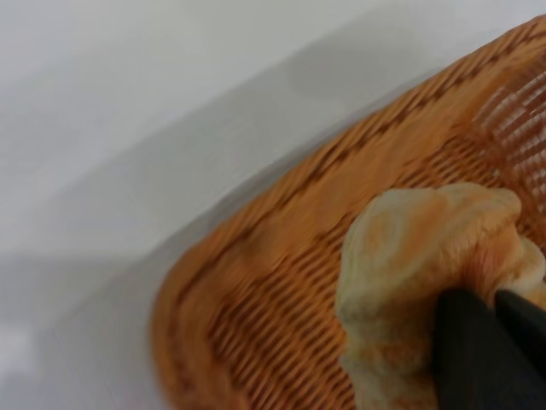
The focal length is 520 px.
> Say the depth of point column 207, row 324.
Approximately 284 mm
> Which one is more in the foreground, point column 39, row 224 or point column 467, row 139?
Point column 39, row 224
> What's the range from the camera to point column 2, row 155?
Approximately 274 mm
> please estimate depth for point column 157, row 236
Approximately 293 mm
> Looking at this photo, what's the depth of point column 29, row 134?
Approximately 280 mm
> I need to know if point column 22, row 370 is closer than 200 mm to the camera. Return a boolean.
False
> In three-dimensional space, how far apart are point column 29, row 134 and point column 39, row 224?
Approximately 49 mm
